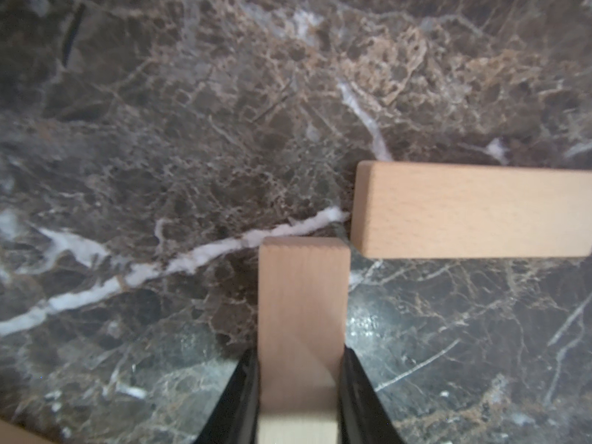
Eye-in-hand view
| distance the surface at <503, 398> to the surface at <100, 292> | 7.1 inches |
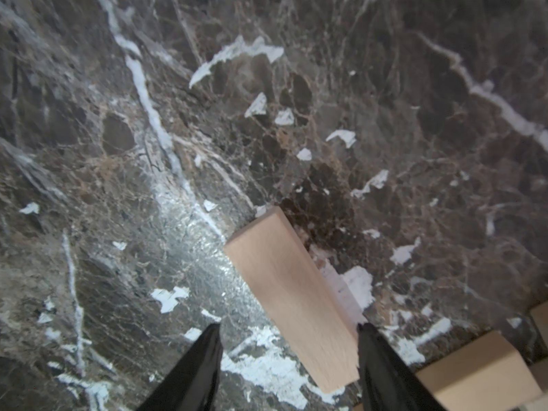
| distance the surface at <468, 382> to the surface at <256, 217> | 5.1 inches |
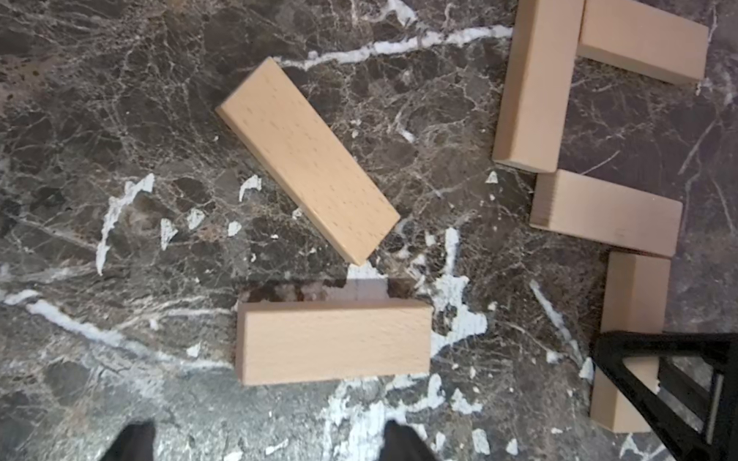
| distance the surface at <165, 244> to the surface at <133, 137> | 1.7 inches |
